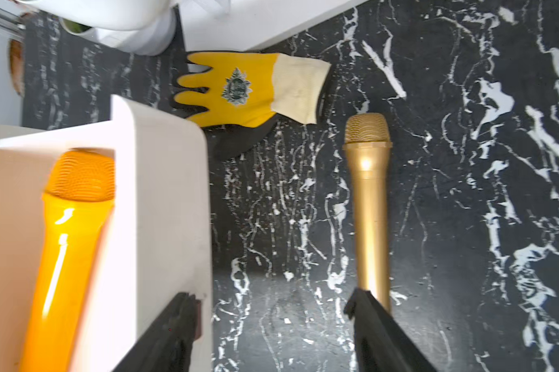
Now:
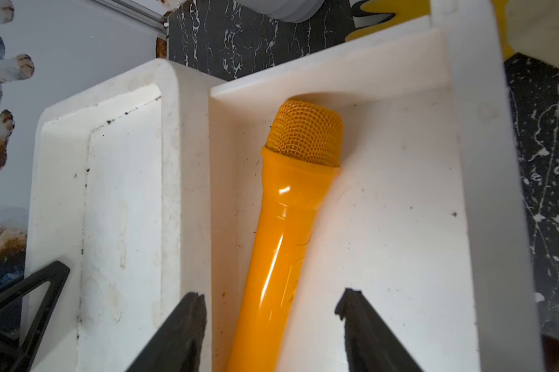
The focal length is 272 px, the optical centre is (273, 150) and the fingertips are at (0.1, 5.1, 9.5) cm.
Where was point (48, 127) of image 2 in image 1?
out of view
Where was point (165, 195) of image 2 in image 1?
out of view
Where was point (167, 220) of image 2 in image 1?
out of view
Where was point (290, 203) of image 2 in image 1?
[67, 231]
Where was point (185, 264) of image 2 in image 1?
out of view
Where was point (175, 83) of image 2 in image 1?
out of view
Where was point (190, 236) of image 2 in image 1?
out of view
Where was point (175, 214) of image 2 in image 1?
out of view
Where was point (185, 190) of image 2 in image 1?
out of view
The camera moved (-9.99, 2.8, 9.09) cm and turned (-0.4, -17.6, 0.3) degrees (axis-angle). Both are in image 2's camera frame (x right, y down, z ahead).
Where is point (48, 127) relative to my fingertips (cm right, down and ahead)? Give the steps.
Match in image 1: out of view, so can't triangulate
Estimated depth ~ 24.1 cm
Right of the camera ~ -20.0 cm
Down from the camera ~ -1.9 cm
From the fingertips = (right, down, depth) - fingertips = (-20.0, -1.9, 24.1) - (0.1, 5.1, 9.5) = (-20.1, -7.0, 14.6) cm
If I closed now, would that point be between the fingertips? no
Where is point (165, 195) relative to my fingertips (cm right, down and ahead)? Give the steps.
Match in image 1: out of view, so can't triangulate
Estimated depth ~ 14.4 cm
Right of the camera ~ -5.7 cm
Down from the camera ~ 2.2 cm
From the fingertips = (right, down, depth) - fingertips = (-5.7, 2.2, 14.4) - (0.1, 5.1, 9.5) = (-5.8, -2.9, 4.9) cm
If I closed now, would that point be between the fingertips? no
